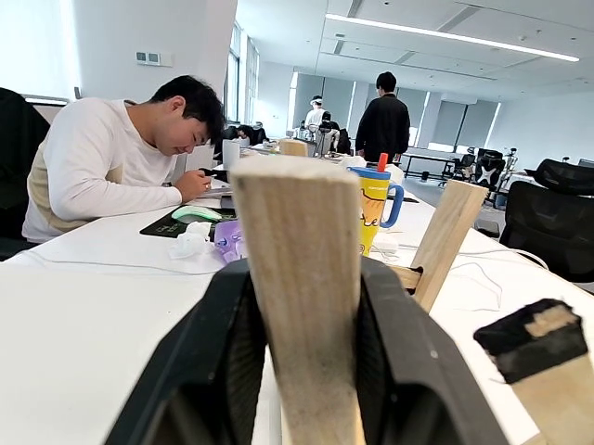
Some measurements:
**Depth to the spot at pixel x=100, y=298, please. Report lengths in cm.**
approximately 35.8 cm

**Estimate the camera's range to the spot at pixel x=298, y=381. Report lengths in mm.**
approximately 77 mm

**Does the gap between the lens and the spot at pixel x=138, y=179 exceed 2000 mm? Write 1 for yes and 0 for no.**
0

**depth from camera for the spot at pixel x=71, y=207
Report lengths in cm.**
approximately 61.4 cm

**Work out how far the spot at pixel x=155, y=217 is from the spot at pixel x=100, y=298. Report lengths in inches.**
approximately 12.6 in

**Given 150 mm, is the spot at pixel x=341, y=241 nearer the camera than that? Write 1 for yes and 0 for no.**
1

